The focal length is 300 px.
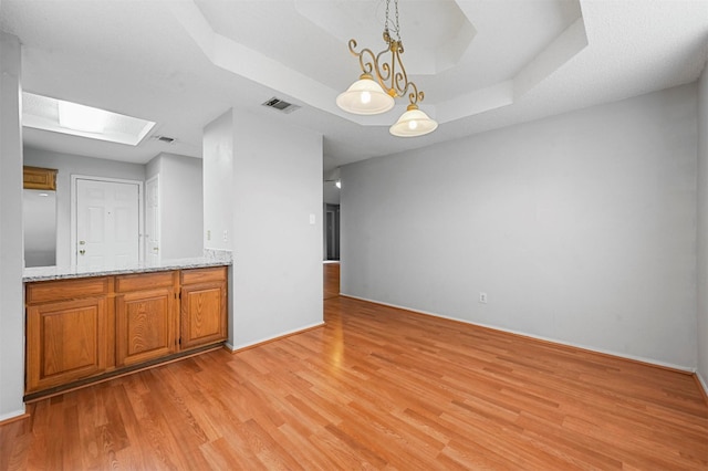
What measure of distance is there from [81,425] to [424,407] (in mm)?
2205

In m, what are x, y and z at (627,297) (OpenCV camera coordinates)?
(2.61, 0.59, 2.82)

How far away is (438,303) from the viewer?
425cm

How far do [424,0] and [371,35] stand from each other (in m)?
0.48

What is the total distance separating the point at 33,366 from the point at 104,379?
48cm

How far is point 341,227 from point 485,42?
12.9 ft

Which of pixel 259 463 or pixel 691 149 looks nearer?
pixel 259 463

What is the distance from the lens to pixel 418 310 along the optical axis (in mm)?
4484

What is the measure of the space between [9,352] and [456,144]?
4.63 m

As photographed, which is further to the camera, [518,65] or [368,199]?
[368,199]

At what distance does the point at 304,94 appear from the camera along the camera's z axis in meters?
2.84

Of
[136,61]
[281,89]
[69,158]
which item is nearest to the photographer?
[136,61]

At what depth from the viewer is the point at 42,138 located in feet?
13.1

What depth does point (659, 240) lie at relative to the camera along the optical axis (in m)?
2.66

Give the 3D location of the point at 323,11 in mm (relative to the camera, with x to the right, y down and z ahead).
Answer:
(-218, -1602, 2117)

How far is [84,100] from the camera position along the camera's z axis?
2.86 m

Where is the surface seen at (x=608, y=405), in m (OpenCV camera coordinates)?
(1.79, 1.20, 2.08)

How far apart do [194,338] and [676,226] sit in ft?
14.9

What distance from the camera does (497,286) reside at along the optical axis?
12.0ft

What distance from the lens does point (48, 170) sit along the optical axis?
4.44 m

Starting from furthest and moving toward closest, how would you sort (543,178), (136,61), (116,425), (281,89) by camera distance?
(543,178), (281,89), (136,61), (116,425)

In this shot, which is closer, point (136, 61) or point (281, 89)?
point (136, 61)

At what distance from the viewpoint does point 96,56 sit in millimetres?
2160
